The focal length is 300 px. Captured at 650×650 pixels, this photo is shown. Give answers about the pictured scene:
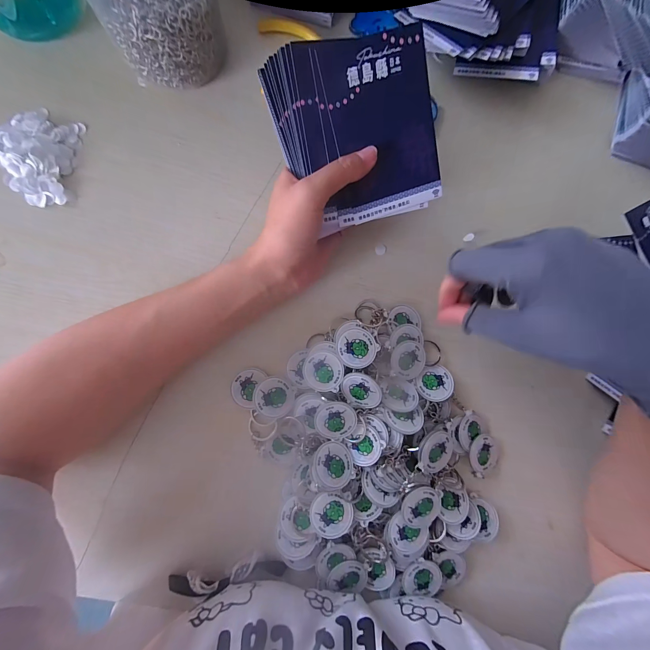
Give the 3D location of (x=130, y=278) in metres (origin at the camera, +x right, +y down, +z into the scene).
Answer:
(-0.156, -0.037, 0.239)

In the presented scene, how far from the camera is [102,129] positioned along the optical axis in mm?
246

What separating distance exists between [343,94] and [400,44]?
0.156 feet

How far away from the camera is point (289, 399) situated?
248 millimetres

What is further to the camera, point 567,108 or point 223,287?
point 567,108

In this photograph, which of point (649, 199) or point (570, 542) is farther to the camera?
point (649, 199)

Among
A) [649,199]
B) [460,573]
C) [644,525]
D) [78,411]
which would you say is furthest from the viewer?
[649,199]

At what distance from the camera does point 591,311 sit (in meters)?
0.153

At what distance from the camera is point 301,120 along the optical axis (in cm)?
19.6

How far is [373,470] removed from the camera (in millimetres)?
240

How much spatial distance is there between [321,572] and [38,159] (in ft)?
1.288

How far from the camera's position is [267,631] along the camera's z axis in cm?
17.8

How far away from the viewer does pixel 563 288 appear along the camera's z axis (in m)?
0.155

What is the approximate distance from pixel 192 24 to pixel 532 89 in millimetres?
316

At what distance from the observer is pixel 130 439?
0.236 meters

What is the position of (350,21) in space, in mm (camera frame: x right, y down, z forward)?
(24, -276, 271)

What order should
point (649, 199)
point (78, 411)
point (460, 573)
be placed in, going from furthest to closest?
point (649, 199), point (460, 573), point (78, 411)

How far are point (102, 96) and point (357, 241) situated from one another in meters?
0.243

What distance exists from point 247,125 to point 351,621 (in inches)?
14.93

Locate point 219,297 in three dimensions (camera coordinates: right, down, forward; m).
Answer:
(-0.073, -0.019, 0.207)

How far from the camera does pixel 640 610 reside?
7.97 inches

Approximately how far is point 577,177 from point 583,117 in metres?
0.059

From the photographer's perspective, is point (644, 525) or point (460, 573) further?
point (460, 573)
